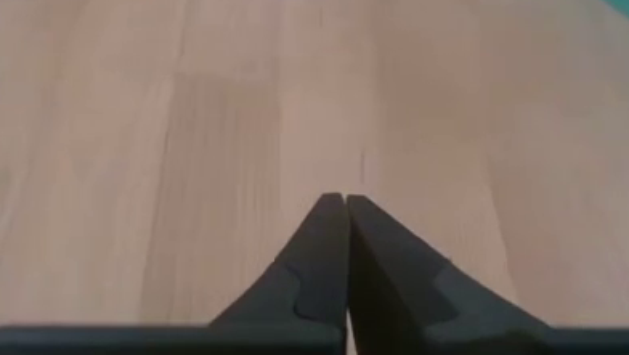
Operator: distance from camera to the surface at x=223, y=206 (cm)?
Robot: 20.1 cm
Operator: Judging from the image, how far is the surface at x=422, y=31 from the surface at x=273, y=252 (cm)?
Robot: 15.4 cm
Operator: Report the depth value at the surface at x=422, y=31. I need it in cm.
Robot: 27.9 cm
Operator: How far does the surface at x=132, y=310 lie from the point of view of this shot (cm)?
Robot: 17.5 cm
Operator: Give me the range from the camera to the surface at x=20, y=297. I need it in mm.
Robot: 169 mm
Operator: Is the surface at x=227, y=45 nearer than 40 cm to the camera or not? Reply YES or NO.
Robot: YES
